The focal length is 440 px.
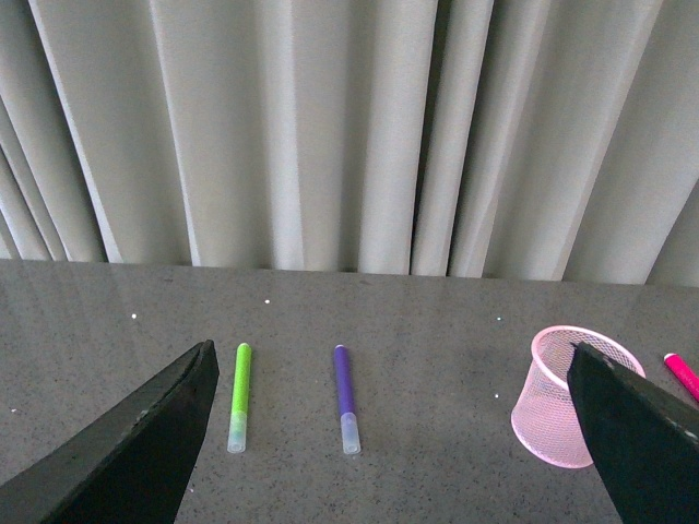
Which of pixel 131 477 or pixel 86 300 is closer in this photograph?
pixel 131 477

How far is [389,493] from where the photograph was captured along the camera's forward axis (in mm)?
365

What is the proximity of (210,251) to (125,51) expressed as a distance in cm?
27.7

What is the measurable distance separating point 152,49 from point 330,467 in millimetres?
510

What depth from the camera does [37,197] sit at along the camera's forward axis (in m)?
0.603

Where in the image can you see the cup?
(568, 409)

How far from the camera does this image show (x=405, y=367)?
1.628 feet

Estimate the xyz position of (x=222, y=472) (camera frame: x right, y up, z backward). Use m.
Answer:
(-0.110, -0.176, -0.373)

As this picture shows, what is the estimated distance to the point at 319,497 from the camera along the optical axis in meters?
0.359

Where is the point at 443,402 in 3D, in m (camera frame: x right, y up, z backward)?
(0.099, -0.140, -0.455)

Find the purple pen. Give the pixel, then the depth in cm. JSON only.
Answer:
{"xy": [346, 396], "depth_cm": 44.0}

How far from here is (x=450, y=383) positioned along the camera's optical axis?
478 millimetres

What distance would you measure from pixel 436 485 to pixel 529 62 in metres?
0.459

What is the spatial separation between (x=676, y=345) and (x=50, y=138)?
2.788 feet

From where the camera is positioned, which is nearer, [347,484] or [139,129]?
[347,484]

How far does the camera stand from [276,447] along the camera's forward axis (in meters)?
0.398

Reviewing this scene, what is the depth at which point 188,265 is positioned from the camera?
0.659 m

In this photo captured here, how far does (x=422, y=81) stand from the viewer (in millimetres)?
510

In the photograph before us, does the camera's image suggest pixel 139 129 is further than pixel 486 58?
Yes
